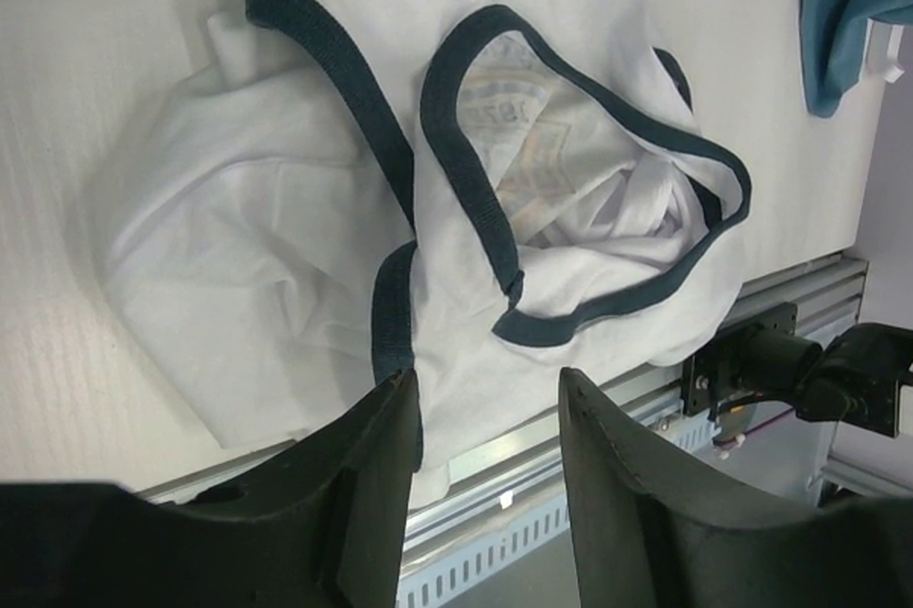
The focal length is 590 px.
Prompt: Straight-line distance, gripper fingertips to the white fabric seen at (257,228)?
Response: 12.7 centimetres

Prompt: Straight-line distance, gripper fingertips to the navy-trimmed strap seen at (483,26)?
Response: 19.5 centimetres

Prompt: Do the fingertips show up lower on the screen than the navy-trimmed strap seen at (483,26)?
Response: yes

